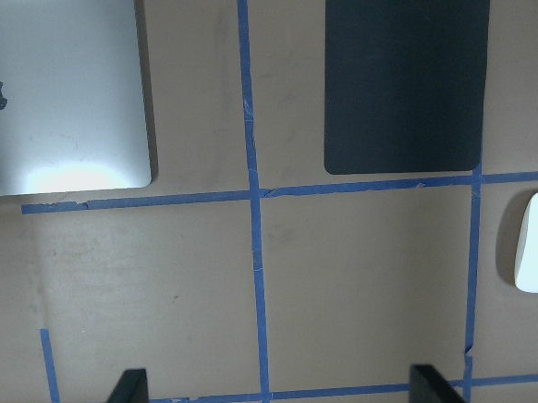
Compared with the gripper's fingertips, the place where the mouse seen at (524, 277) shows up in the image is higher.
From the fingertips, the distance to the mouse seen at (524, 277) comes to 42.3 cm.
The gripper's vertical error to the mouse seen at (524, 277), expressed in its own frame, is 3.7 cm down.
